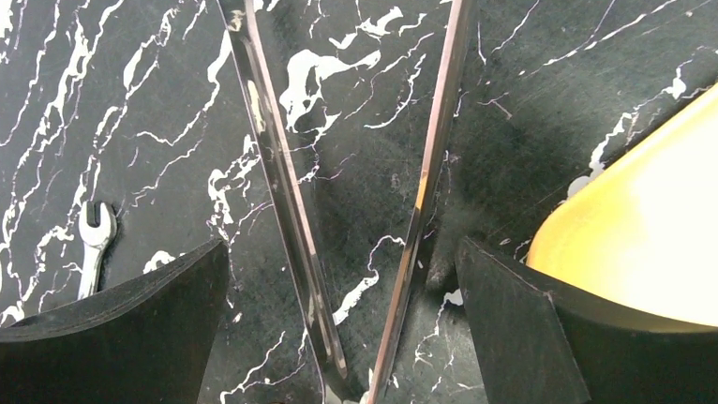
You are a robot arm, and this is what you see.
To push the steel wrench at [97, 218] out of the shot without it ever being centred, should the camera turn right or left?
right
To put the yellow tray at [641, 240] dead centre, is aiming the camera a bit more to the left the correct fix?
no
